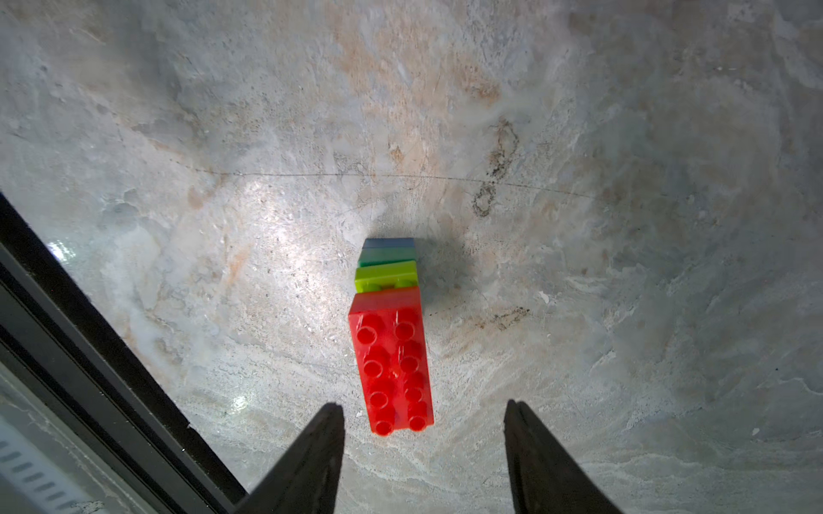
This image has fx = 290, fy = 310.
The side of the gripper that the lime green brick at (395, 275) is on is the left.
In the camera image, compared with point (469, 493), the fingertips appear higher.
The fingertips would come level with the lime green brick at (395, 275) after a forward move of 6 cm.
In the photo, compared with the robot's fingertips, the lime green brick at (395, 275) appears higher.
